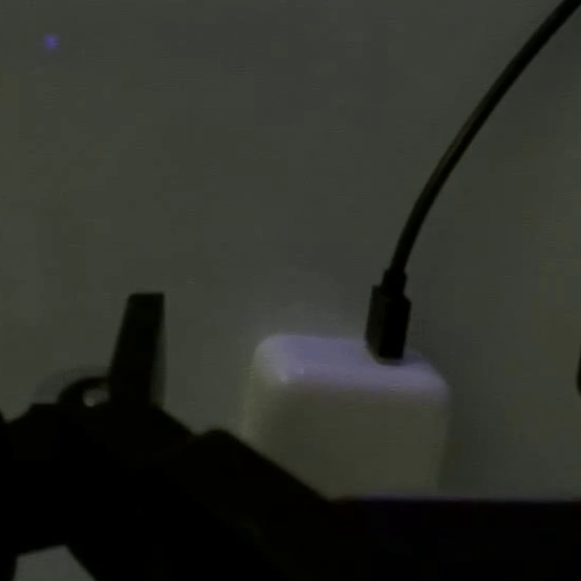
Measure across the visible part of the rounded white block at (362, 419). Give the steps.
Physical size ≈ 4.8 cm
Endpoints: (243, 396), (446, 436)
Size in the image = √((446 − 243)² + (436 − 396)²) = 207 px
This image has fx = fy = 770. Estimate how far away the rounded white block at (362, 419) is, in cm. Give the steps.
Distance = focal length × physical size / size in the image = 770 × 4.8 / 207 = 17.9 cm
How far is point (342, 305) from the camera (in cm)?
19.5
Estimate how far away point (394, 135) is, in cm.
18.8
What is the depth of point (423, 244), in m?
0.195
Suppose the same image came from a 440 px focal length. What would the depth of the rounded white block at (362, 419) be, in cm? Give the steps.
Distance = focal length × physical size / size in the image = 440 × 4.8 / 207 = 10.2 cm
